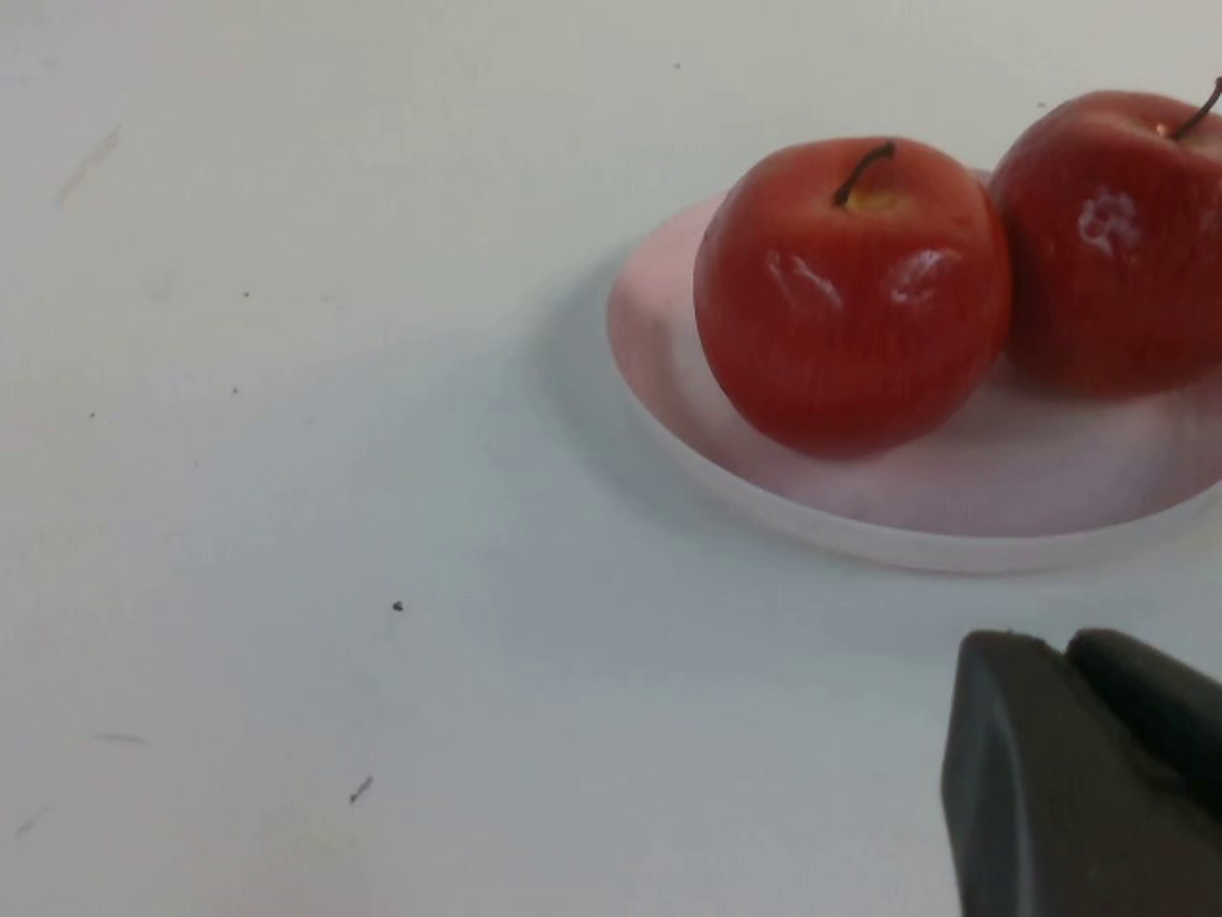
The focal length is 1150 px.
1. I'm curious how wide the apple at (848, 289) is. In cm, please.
7.7 cm.
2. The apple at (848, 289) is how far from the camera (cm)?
26.4 cm.
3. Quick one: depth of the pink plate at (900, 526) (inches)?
11.6 in.
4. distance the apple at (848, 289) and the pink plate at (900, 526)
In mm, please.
67 mm.
